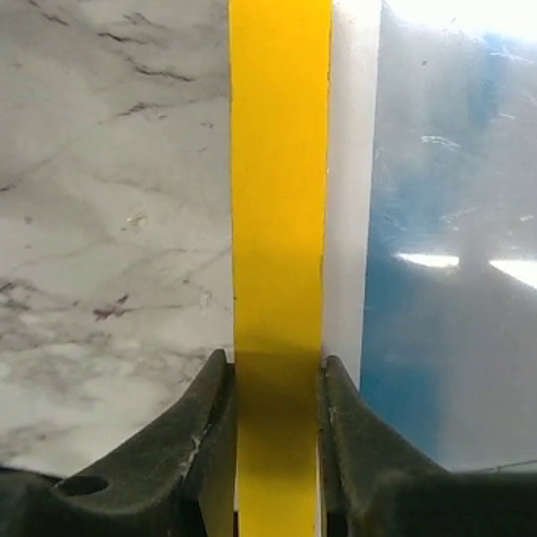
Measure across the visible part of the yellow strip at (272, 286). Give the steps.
Physical size ≈ 1.8 cm
Opposite edges: (235, 286), (320, 286)
Apparent size = 320 − 235 = 85 px
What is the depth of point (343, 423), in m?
0.098
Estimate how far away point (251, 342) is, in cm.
13.7
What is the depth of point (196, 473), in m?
0.084
